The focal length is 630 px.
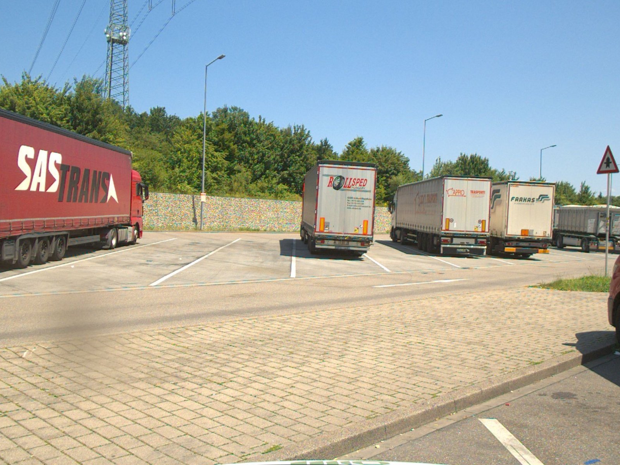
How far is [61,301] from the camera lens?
11948 mm

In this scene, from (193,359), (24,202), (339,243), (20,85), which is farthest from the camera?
(20,85)

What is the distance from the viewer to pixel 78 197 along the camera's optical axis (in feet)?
70.1

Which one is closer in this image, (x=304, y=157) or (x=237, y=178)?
(x=237, y=178)

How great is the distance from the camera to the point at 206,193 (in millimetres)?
51187

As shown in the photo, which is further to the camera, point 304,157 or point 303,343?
point 304,157

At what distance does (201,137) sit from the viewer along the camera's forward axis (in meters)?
55.2

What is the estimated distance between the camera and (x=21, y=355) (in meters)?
6.39

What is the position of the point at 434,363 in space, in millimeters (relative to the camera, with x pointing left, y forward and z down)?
(-1331, 6729, 1340)

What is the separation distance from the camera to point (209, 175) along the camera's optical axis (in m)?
52.6

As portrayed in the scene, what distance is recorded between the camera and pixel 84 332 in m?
8.50

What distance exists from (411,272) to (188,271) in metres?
8.02

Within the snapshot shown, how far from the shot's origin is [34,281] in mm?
15073

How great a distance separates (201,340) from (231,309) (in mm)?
3456

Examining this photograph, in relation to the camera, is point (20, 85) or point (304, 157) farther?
point (304, 157)

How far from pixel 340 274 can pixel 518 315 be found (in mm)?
10236

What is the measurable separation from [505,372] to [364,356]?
150 cm

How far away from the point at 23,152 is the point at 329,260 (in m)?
12.7

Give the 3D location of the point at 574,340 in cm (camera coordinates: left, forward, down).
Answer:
(-355, 842, 138)

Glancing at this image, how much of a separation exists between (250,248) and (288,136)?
31.8m

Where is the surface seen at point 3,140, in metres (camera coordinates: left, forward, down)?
(7.75, 15.79, -2.23)

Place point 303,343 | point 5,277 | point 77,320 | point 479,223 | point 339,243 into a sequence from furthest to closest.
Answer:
point 479,223 → point 339,243 → point 5,277 → point 77,320 → point 303,343

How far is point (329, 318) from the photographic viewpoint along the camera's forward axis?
9507 millimetres
